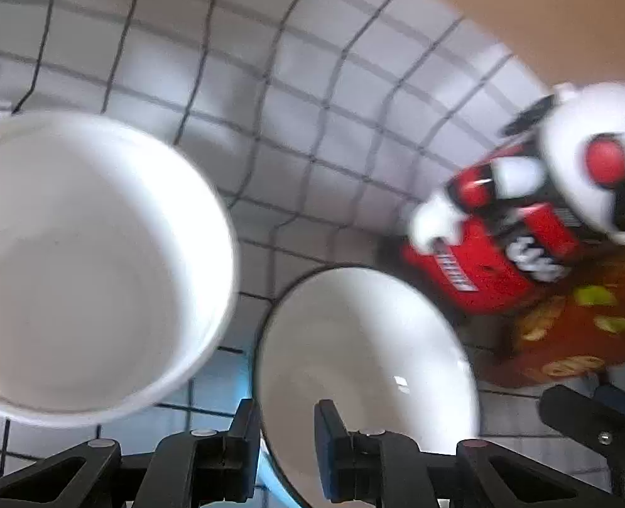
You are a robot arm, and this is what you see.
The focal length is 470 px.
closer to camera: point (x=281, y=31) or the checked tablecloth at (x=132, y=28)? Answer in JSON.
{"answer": "checked tablecloth at (x=132, y=28)"}
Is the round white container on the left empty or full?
It looks empty.
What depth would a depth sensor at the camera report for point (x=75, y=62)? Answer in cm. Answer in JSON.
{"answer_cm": 22.1}
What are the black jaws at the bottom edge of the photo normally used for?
They are normally used for gripping and picking up objects.
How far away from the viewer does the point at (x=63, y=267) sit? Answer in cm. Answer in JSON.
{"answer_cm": 23.3}
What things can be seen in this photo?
Two round white cup-like containers, a red, white and black item, a reddish-brown item and black gripper jaws can be seen on a white surface with dark grid lines.
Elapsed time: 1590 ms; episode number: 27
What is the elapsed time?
1590 ms
